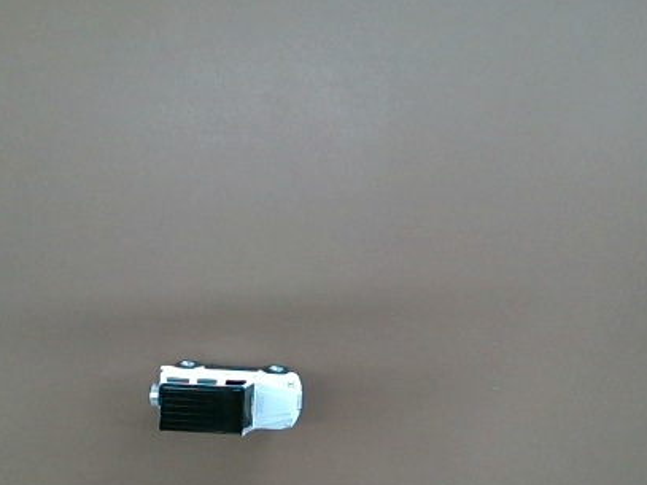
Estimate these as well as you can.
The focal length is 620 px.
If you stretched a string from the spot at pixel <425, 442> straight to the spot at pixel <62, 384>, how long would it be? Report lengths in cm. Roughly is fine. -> 34 cm.
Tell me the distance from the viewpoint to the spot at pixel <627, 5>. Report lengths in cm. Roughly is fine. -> 56 cm.
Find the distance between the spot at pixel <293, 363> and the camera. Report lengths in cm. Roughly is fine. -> 56 cm.
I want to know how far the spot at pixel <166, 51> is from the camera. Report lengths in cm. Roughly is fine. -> 52 cm.
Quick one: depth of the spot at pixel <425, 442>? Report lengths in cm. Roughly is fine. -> 58 cm.
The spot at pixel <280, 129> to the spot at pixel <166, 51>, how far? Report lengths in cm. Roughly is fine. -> 12 cm.
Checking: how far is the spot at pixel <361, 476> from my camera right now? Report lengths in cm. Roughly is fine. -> 57 cm.
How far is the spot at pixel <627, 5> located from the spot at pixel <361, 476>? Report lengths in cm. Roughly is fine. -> 47 cm.
